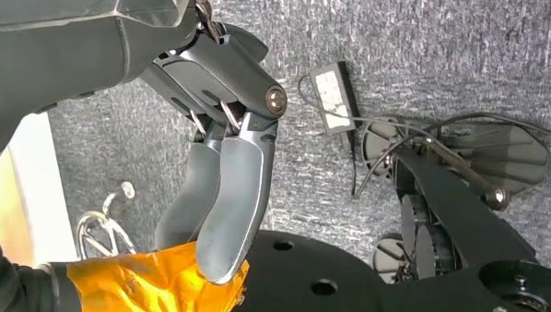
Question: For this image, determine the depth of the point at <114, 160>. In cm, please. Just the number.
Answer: 116.4

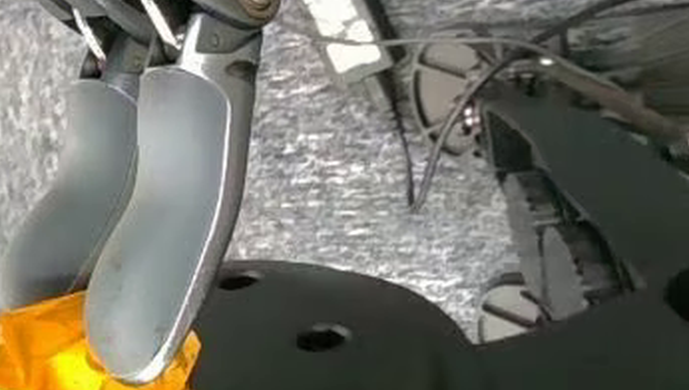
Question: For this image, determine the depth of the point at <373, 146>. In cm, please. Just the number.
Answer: 75.9

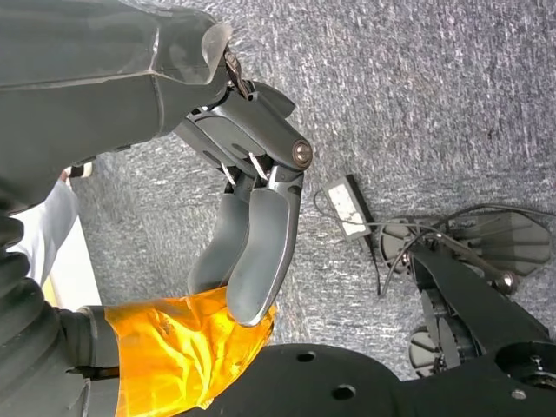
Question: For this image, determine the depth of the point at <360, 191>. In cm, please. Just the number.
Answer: 70.4

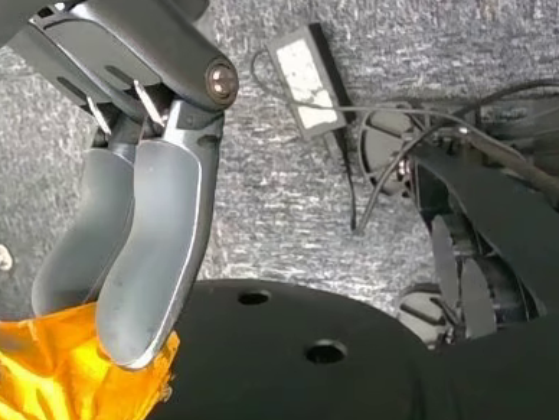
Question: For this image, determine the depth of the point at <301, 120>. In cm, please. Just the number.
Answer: 71.1

